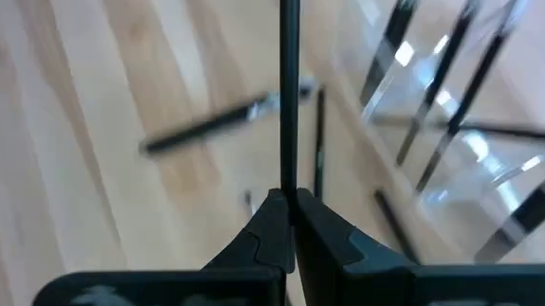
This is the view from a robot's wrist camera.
[request] What distance is there between the spot at (520, 95) and the spot at (542, 54)? [cm]
[reply] 3.6
[request] Would you say the spot at (118, 31) is behind the spot at (520, 95), depth-wise, from the camera's view?
[reply] yes
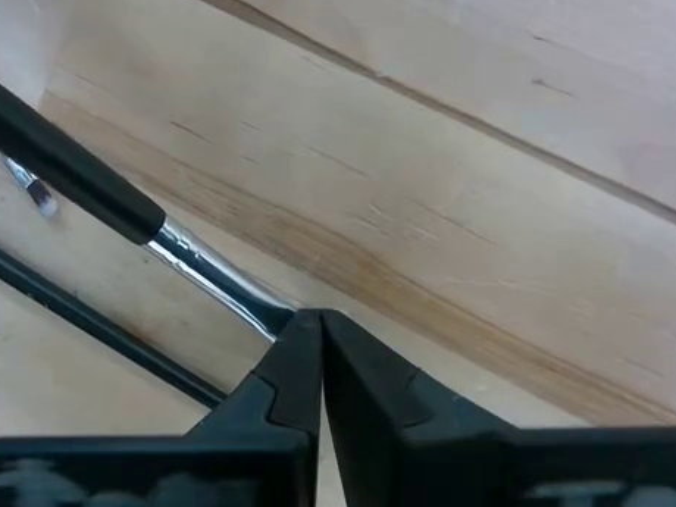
[request] What distance is there between the spot at (243, 83) and the spot at (60, 272)? [cm]
[reply] 6.8
[request] Would you say the spot at (169, 324) is behind the spot at (243, 83), depth-wise, from the camera's view?
[reply] yes
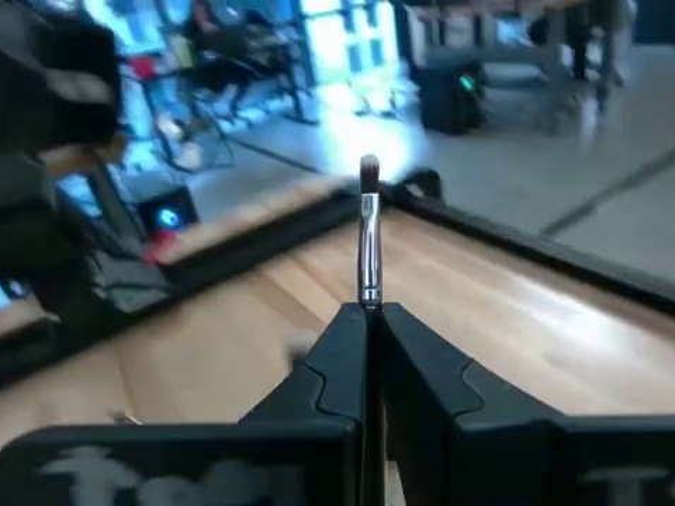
[request] What distance is there between the spot at (558, 235) and the spot at (251, 357)? [cm]
[reply] 194.4
[request] Would you say the spot at (251, 357) is behind the spot at (210, 61), depth-wise, from the camera's view?
[reply] no
